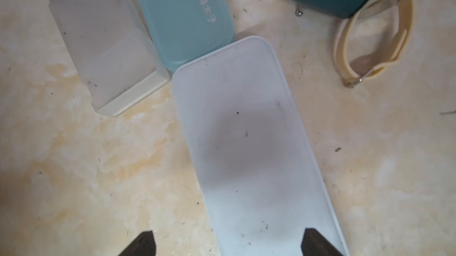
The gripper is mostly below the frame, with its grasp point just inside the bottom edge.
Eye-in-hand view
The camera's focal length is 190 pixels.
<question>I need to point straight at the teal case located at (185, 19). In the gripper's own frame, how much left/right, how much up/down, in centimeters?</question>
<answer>To line the gripper up with the teal case located at (185, 19) in its own frame, it should move 3.9 centimeters to the left and 10.4 centimeters up.</answer>
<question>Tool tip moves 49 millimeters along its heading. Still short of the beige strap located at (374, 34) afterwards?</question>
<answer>yep</answer>
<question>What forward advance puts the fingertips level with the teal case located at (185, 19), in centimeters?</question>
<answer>13.8 centimeters ahead.</answer>
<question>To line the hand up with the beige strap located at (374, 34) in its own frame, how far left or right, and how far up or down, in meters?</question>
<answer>To line the gripper up with the beige strap located at (374, 34) in its own frame, it should move 0.123 meters to the right and 0.092 meters up.</answer>
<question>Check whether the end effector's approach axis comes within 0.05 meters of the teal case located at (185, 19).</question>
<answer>nope</answer>
